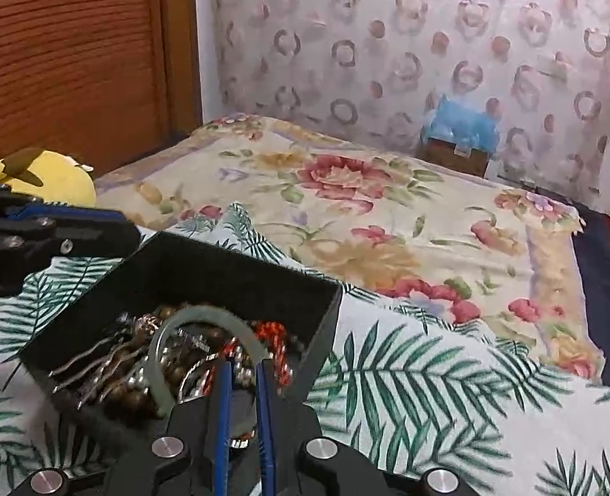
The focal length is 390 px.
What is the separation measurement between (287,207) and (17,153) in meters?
0.63

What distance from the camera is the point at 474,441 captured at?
0.19m

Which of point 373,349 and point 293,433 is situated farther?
point 373,349

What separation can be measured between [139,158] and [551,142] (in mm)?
1854

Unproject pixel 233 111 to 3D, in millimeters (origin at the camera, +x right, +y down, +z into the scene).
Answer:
(-411, -834, 2242)

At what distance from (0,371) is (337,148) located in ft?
4.01

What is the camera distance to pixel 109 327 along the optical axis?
213 millimetres

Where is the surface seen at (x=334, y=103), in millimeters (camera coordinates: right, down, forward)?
(177, -772, 1999)

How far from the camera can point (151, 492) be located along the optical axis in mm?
59

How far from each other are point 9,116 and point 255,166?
71.8 centimetres

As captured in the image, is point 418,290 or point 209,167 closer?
point 418,290

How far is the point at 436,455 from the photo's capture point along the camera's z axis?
184 millimetres

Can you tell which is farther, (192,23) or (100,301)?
(192,23)

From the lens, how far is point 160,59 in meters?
1.16

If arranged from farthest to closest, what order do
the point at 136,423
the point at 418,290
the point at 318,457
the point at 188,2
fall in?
the point at 188,2, the point at 418,290, the point at 136,423, the point at 318,457

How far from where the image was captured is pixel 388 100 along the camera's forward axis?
189.1cm

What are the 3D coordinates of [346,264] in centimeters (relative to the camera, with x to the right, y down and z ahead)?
(8.3, 3.2, 77.6)

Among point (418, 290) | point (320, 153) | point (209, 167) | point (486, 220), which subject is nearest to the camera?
point (418, 290)

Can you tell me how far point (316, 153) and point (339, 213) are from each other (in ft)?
1.23

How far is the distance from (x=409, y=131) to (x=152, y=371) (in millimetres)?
1984

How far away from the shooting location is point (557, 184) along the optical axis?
5.494 feet

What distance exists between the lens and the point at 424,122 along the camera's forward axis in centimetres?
187.7

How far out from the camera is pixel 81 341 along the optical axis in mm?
193
